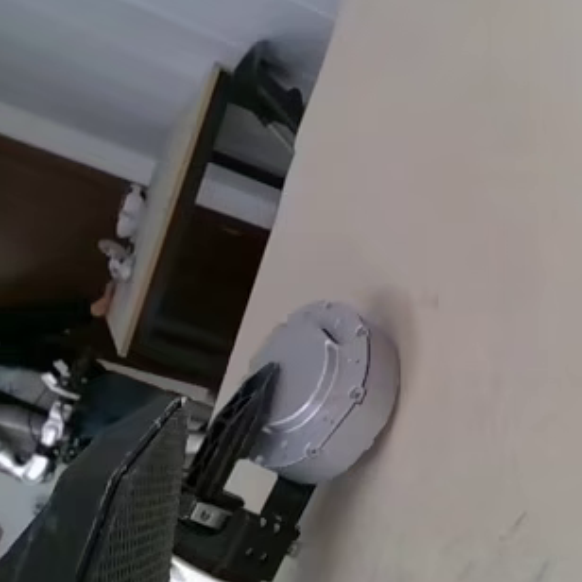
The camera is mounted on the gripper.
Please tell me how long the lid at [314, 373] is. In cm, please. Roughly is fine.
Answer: 9 centimetres
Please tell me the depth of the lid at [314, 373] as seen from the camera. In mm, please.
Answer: 350 millimetres
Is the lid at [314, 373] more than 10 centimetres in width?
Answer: No
